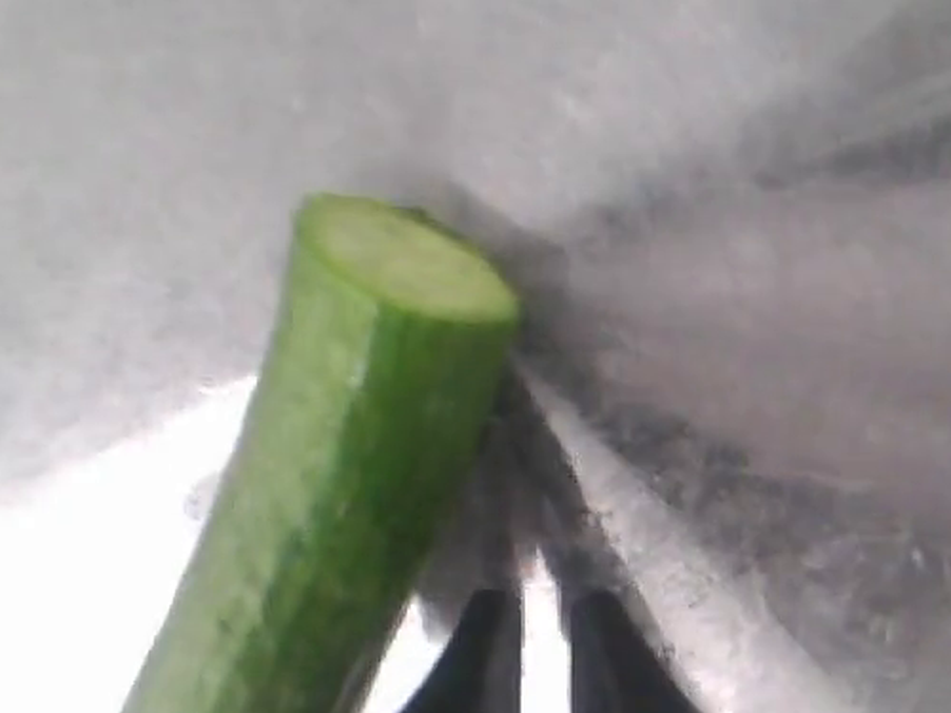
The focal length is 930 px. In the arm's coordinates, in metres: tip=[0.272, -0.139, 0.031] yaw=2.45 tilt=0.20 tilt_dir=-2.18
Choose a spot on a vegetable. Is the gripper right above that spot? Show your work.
Vegetable: pixel (394, 329)
Spot straight below the gripper: (545, 660)
Gap right in the picture ≈ -0.014 m
Gap up in the picture ≈ 0.045 m
Picture right, in the arm's axes = (cos(yaw), sin(yaw)) = (cos(2.45), sin(2.45)) = (-0.770, 0.638)
Picture up, in the arm's axes = (-sin(yaw), cos(yaw)) = (-0.638, -0.770)
Move = gap right × picture right + gap up × picture up = -0.014 × (-0.770, 0.638) + 0.045 × (-0.638, -0.770) = (-0.018, -0.044) m
Target = tip + move = (0.272, -0.139) + (-0.018, -0.044) = (0.254, -0.183) m
Length of the move = √((-0.018)² + (-0.044)²) = 0.048 m
Lined up (within 0.02 m)? 0.048 ≥ 0.02, so no
